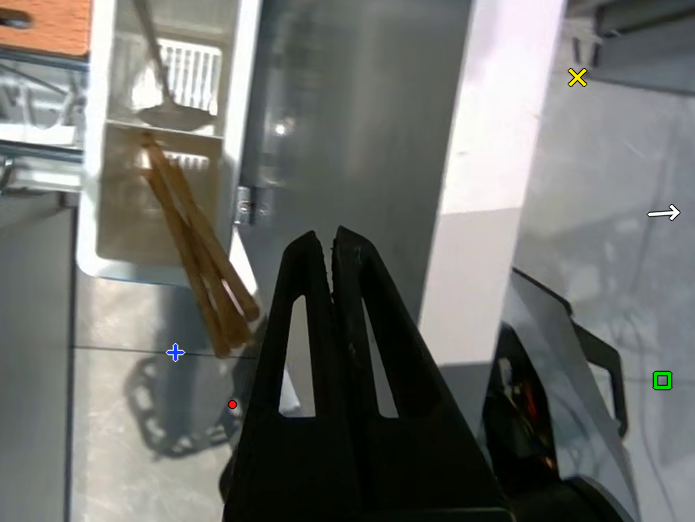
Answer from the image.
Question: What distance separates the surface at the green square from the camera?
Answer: Approx. 1197 millimetres.

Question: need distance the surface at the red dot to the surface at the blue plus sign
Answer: Approx. 146 millimetres.

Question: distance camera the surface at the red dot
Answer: Approx. 956 millimetres.

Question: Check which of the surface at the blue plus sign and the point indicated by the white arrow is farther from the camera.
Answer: The point indicated by the white arrow.

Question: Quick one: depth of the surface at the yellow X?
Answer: Approx. 929 millimetres.

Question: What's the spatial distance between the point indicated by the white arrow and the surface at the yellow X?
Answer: Approx. 341 millimetres.

